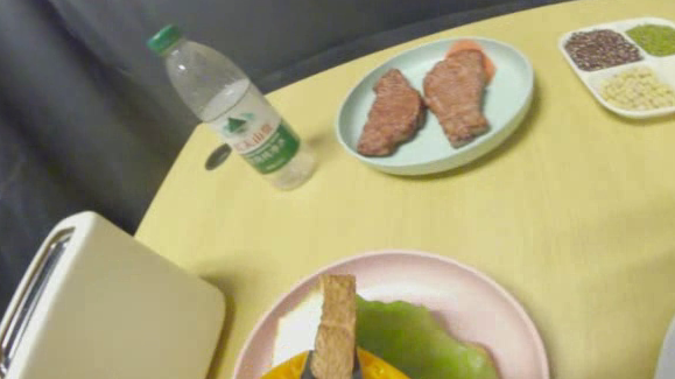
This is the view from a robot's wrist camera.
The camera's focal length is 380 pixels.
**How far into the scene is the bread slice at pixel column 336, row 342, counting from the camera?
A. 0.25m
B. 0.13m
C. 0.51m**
B

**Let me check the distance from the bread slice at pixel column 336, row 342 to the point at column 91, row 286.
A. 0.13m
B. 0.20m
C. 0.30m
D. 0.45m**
B

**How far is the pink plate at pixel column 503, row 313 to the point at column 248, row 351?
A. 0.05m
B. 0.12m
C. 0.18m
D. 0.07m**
C

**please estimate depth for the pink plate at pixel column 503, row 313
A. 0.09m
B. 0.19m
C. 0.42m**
B

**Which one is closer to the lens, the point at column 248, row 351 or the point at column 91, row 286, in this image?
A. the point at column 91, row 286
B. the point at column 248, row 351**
A

